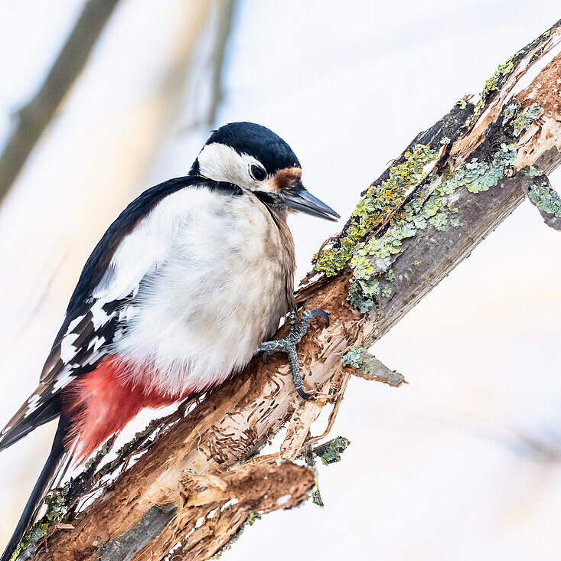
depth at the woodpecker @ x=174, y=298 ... 325 mm.
